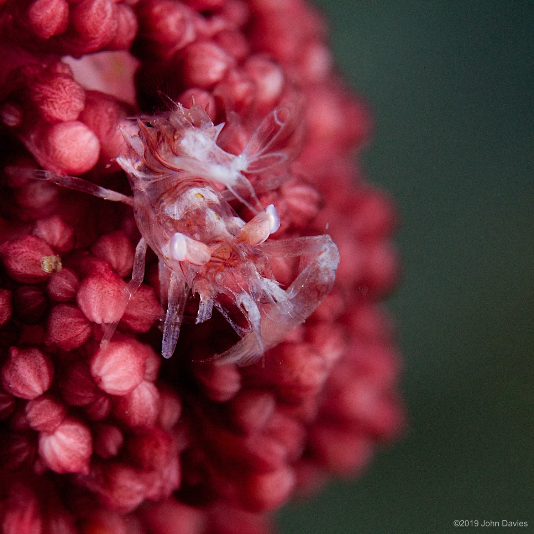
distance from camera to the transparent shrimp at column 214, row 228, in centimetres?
3.2 cm or so.

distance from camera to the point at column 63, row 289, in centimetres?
2.8 cm or so.

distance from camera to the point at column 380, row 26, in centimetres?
4.6 cm or so.

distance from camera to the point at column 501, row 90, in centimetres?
4.2 cm or so.

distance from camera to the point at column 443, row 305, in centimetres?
4.3 cm or so.

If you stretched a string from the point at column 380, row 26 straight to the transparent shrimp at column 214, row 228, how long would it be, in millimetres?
Roughly 22 mm in a straight line.

